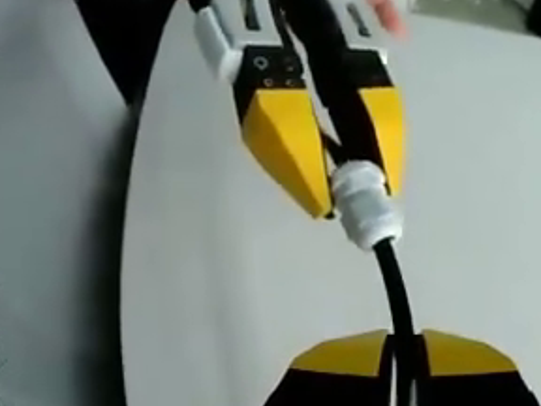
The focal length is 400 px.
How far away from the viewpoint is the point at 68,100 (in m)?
0.32

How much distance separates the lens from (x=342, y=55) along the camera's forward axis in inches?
6.42

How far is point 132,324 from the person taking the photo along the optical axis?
0.825 feet

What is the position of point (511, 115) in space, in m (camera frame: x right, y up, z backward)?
(0.324, 0.114, -0.458)

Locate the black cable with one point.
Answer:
(391,296)

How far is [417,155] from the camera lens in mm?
385

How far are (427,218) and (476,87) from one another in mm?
288

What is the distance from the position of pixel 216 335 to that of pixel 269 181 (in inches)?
5.66

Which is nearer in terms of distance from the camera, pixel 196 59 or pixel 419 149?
pixel 419 149

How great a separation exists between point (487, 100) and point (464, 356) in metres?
0.49

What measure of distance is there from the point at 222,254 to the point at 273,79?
17.1 centimetres

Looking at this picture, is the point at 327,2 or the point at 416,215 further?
the point at 416,215

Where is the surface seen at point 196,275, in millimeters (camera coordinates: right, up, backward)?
(-55, -52, -281)

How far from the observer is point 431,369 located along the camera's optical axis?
86 millimetres

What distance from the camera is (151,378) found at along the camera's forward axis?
0.752ft

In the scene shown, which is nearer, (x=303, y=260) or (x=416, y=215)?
(x=303, y=260)

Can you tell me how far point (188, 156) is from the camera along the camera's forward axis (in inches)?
13.87

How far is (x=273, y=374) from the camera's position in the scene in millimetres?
239
